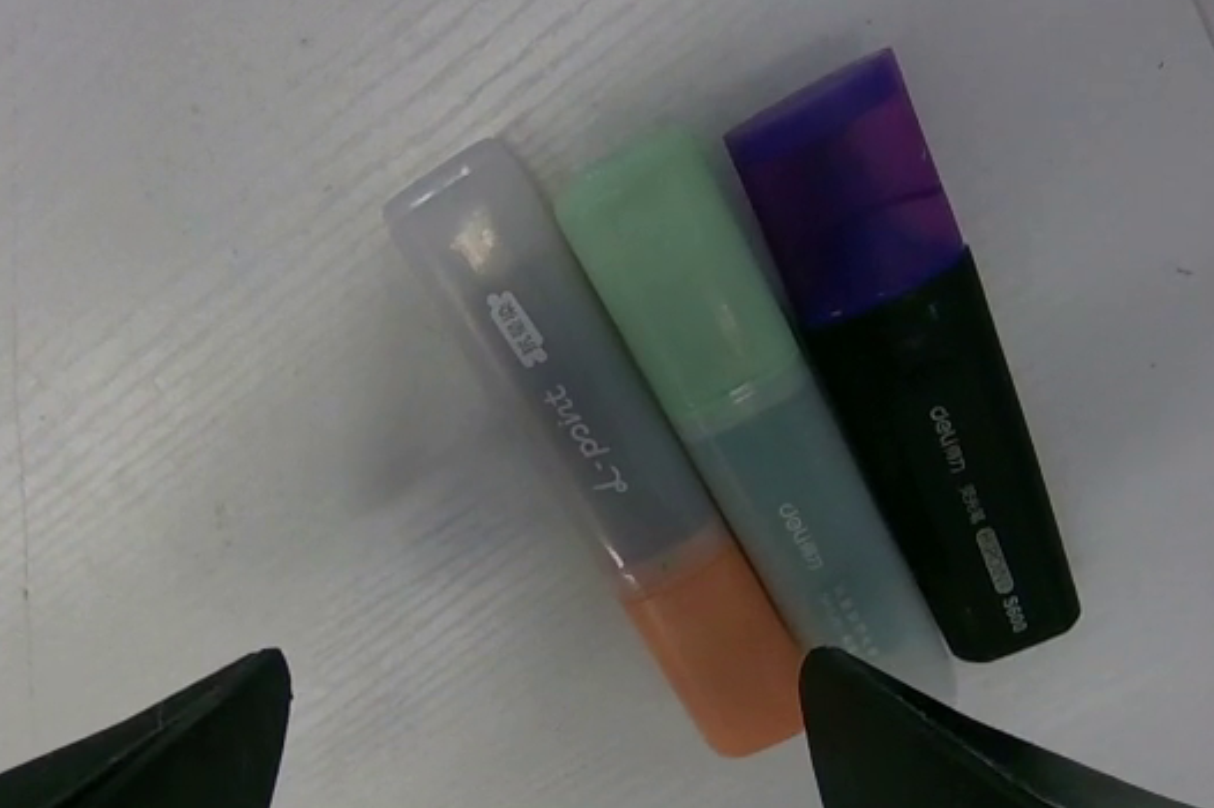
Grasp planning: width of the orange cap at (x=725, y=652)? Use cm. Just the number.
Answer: 2.3
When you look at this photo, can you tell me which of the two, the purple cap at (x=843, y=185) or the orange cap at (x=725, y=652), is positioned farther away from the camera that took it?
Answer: orange cap
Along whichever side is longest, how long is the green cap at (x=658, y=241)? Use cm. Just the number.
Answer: 4.2
